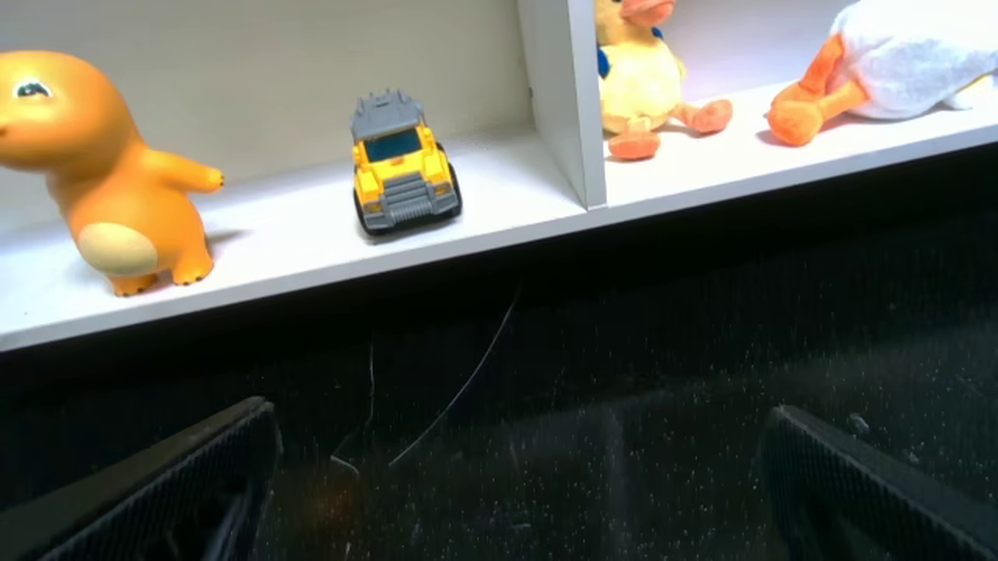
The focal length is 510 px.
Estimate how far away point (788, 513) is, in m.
0.088
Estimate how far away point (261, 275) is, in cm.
30.6
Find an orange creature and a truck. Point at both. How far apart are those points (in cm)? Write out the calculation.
Orange creature: at (102, 179), depth ≈ 26.7 cm
Truck: at (403, 162), depth ≈ 28.6 cm
Gap across the image ≈ 15.8 cm
Depth gap = 28.6 - 26.7 = 1.9 cm
Distance = √(gap across the image² + depth gap²) = √(15.8² + 1.9²) = 15.9 cm
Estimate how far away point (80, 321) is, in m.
0.305
